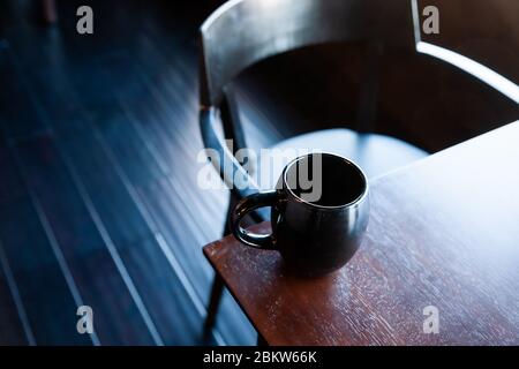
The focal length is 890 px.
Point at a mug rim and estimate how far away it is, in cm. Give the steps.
Position in the image: (324, 206)
Edges: (283, 175), (368, 187)
Size in the image = √((368 − 283)² + (187 − 175)²) = 86 px
True size ≈ 8.3 cm
Depth = focal length × true size ÷ size in the image = 890 × 8.3 ÷ 86 = 85.9 cm
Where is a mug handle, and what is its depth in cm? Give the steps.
Position in the image: (247, 209)
Edges: (249, 245), (257, 193)
Size in the image = √((257 − 249)² + (245 − 193)²) = 53 px
True size ≈ 5.2 cm
Depth = focal length × true size ÷ size in the image = 890 × 5.2 ÷ 53 = 87.3 cm
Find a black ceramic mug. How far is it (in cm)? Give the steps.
Position in the image: (311, 213)
Edges: (252, 246), (367, 181)
Size in the image = √((367 − 252)² + (246 − 181)²) = 132 px
True size ≈ 12.9 cm
Depth = focal length × true size ÷ size in the image = 890 × 12.9 ÷ 132 = 87.0 cm
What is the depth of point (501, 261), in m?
0.922
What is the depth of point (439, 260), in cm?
92.0
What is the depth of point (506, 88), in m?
1.205
